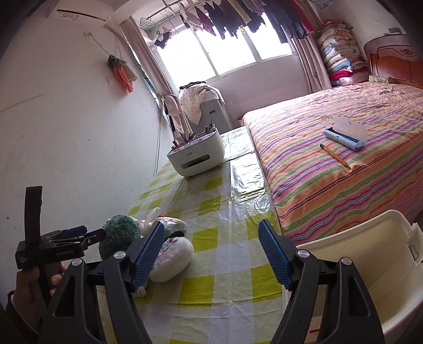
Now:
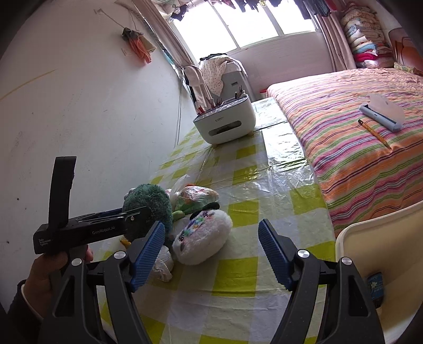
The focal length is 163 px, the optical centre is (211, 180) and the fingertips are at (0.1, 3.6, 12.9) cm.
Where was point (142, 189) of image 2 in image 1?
[113, 219]
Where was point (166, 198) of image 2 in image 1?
[133, 227]
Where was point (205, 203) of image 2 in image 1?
[173, 231]
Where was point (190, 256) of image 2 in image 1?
[158, 275]
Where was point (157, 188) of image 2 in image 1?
[126, 218]
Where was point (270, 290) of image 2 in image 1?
[223, 302]
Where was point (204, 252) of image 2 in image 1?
[169, 272]
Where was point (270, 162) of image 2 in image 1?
[233, 193]
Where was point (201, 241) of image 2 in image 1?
[166, 262]
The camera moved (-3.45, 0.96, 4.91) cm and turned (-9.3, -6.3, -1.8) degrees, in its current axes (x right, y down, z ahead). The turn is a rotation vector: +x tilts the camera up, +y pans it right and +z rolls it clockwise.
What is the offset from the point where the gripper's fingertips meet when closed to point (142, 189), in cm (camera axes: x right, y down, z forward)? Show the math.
In image 1: (113, 219)
Lens distortion: too large to triangulate
Depth: about 23.7 cm
Right of the camera: about -10.7 cm
Down from the camera: about 1.4 cm
From the fingertips = (right, down, depth) - fingertips = (-10.7, 1.4, 23.7) - (0.1, 3.6, 12.9) = (-10.8, -2.2, 10.8) cm
Between the fingers? no
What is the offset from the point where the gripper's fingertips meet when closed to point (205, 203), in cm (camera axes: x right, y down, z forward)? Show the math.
In image 1: (173, 231)
Lens distortion: too large to triangulate
Depth: about 29.7 cm
Right of the camera = (x - centre x) * depth / focal length = (205 - 211) * 29.7 / 163 = -1.1 cm
Down from the camera = (y - centre y) * depth / focal length = (203 - 180) * 29.7 / 163 = 4.2 cm
From the fingertips = (right, down, depth) - fingertips = (-1.1, 4.2, 29.7) - (0.1, 3.6, 12.9) = (-1.2, 0.6, 16.8) cm
Between the fingers? no
